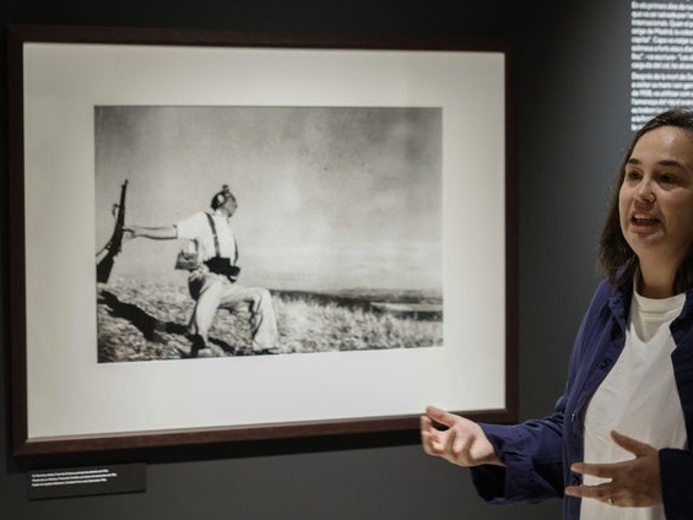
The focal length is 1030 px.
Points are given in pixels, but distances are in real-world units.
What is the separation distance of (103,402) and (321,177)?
0.86 metres

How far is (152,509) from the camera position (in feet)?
9.55

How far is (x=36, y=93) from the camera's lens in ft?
8.92

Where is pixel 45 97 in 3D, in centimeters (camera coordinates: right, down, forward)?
(-79, -43, 272)

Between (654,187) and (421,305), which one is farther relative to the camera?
(421,305)

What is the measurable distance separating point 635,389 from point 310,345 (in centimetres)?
121

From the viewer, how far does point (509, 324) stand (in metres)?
3.05

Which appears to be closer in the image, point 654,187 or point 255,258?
point 654,187

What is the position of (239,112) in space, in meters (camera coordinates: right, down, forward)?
(-0.29, -0.41, 2.84)

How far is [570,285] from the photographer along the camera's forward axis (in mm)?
3137

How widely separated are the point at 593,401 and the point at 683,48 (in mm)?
1600

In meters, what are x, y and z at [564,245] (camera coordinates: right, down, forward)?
(0.67, -0.04, 3.12)

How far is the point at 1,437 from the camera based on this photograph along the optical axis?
2.81m

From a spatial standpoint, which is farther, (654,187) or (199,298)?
(199,298)

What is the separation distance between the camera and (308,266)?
2.91 meters

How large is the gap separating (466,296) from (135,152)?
1.03 metres

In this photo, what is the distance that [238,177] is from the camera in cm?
285

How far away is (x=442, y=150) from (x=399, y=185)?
0.17 metres

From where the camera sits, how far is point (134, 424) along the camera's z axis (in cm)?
284

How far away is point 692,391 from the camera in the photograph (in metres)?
1.80

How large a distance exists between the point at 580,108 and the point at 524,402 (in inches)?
36.0
